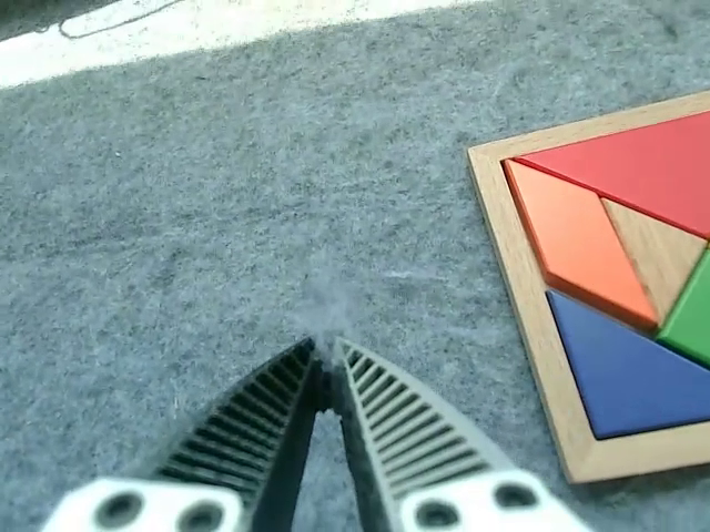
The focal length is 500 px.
closer: pixel (x=52, y=99) or pixel (x=617, y=469) = Pixel (x=617, y=469).
nearer item, pixel (x=415, y=421) vs pixel (x=8, y=336) = Pixel (x=415, y=421).
estimated depth of pixel (x=592, y=344) = 151 millimeters.
